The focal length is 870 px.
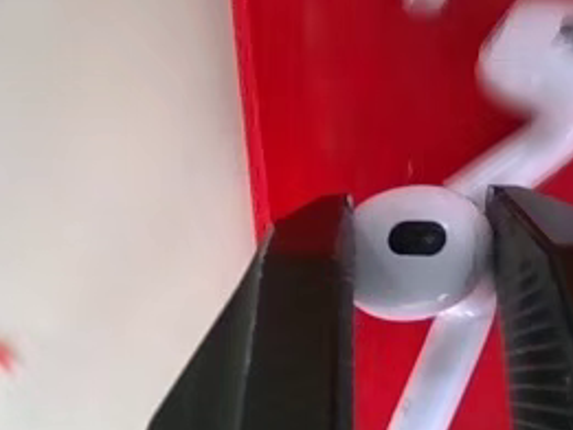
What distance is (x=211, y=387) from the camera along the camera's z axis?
0.07m

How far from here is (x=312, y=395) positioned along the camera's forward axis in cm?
6.5

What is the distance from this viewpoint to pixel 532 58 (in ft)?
0.44

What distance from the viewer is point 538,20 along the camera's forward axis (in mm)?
135

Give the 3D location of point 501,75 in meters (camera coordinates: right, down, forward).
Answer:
(0.035, -0.022, 0.137)

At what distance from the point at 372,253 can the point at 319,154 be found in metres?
0.05

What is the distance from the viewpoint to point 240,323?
2.92 inches

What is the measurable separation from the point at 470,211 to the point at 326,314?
0.114ft

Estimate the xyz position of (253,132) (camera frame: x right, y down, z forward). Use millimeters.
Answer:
(-5, -13, 143)

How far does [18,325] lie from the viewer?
14.8 cm

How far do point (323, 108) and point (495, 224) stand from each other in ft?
0.17

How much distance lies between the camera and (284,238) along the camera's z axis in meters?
0.09

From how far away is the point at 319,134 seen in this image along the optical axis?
0.468ft

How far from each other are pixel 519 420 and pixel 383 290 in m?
0.02

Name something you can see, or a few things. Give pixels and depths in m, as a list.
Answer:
- earbuds (416,253): 0.097 m
